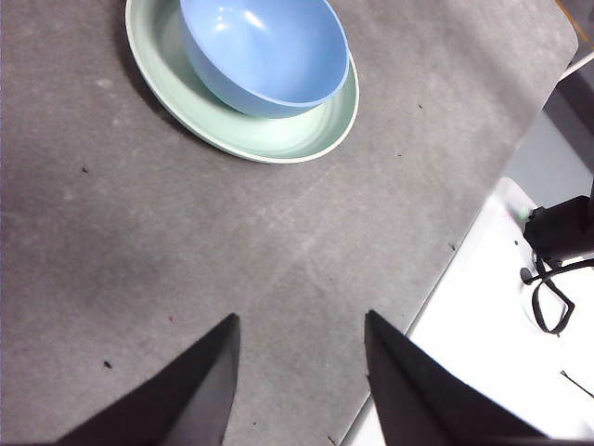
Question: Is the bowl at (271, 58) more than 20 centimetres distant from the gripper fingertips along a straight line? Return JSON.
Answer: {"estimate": true}

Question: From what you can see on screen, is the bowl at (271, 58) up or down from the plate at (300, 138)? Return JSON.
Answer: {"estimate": "up"}

